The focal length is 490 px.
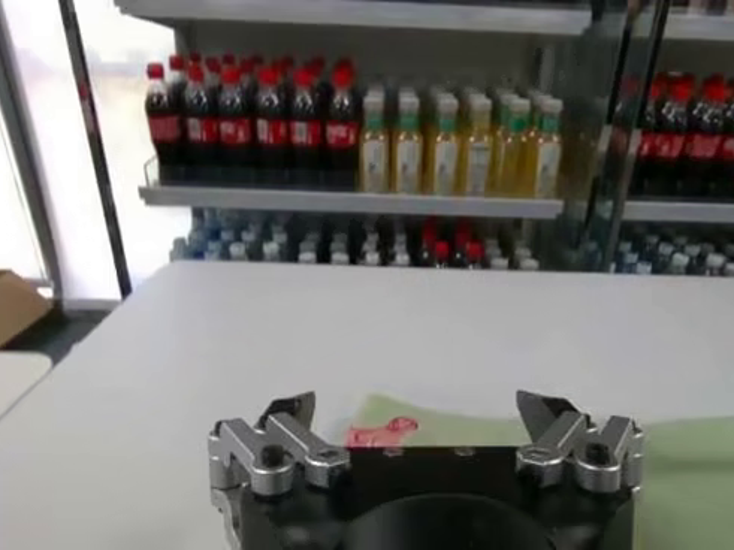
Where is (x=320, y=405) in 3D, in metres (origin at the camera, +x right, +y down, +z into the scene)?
(-0.032, 0.090, 0.340)

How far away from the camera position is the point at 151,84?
99.2 centimetres

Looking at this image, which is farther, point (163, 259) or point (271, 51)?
point (163, 259)

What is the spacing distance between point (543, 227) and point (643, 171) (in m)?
0.24

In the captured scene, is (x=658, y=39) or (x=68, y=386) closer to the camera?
(x=68, y=386)

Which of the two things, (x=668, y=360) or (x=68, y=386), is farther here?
(x=668, y=360)

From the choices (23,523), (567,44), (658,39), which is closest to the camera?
(23,523)

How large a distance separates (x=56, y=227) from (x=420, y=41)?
1.41m

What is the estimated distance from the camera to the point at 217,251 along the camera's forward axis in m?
1.13

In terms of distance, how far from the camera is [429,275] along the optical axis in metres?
0.52

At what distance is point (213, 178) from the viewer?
1.05 meters

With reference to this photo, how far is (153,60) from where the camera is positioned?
146.3 cm

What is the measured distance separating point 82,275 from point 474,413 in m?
1.90

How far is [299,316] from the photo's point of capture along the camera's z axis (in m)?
0.45

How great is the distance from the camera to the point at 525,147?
39.97 inches

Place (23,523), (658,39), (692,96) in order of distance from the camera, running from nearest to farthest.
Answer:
1. (23,523)
2. (658,39)
3. (692,96)

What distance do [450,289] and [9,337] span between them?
5.693ft

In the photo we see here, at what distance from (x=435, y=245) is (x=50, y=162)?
4.523ft

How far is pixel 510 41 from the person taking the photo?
1.23 metres

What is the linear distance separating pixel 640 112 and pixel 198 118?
0.83 meters

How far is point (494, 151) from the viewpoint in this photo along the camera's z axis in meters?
1.02

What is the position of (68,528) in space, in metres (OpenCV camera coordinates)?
(-0.153, 0.130, 0.256)

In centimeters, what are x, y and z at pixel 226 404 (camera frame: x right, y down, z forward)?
(-9.6, 8.9, 34.1)
